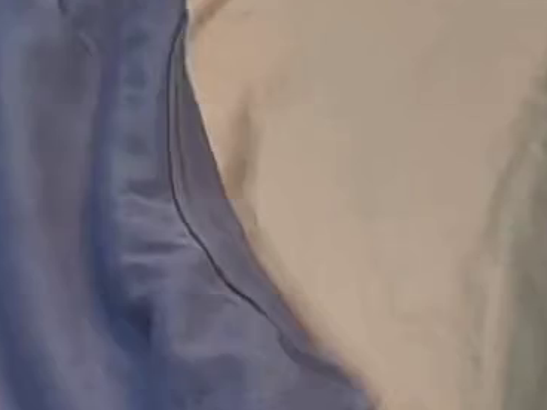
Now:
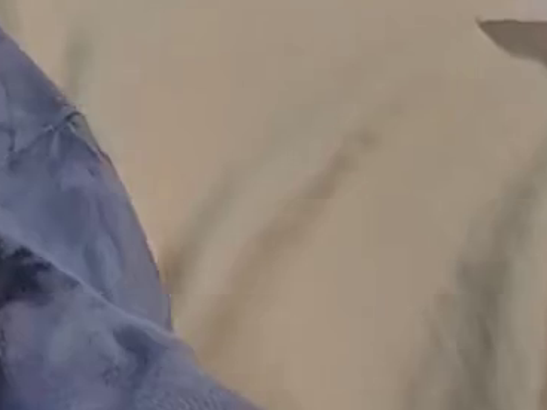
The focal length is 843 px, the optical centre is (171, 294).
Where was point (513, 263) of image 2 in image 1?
out of view
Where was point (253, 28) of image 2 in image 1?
out of view
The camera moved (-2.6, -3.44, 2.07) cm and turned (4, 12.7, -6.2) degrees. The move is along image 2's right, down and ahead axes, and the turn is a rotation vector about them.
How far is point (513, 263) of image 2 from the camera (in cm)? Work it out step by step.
In image 1: out of view, so can't triangulate
Depth by eye ≈ 26.3 cm
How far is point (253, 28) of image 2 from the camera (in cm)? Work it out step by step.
In image 1: out of view, so can't triangulate
Depth by eye ≈ 36.6 cm
